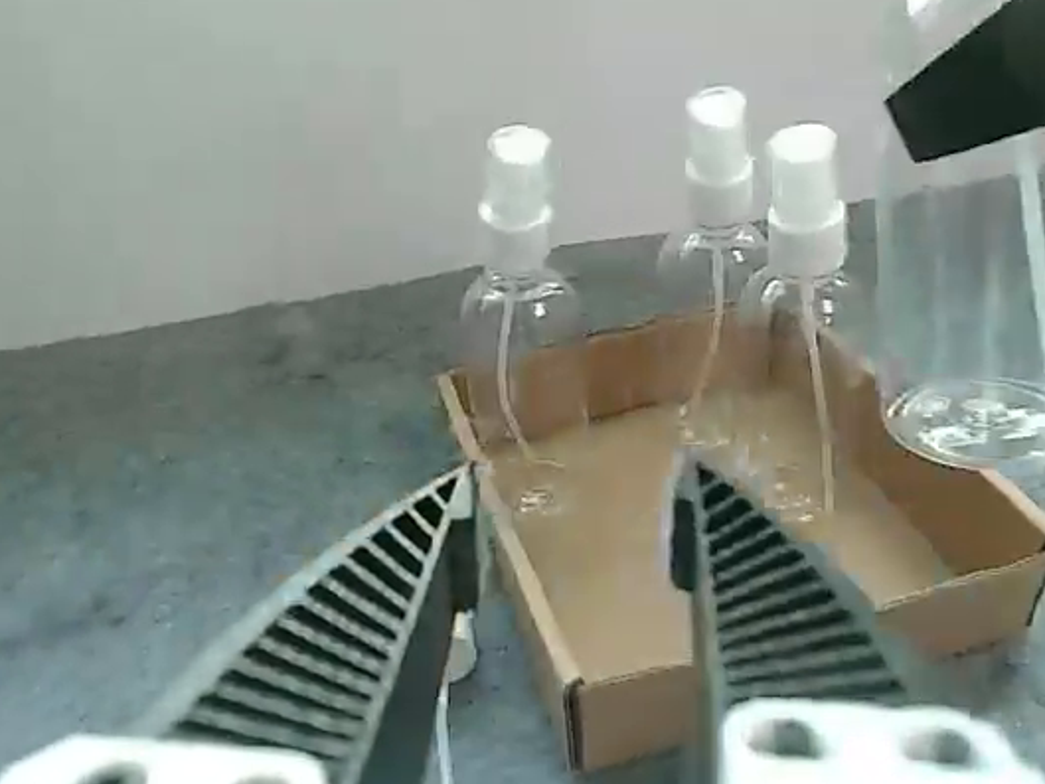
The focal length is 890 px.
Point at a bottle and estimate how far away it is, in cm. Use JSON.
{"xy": [520, 311], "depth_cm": 28.8}
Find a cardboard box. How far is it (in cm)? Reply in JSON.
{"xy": [951, 551], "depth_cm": 29.7}
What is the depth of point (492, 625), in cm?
29.3
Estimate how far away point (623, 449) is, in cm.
36.0
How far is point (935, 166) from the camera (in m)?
0.155
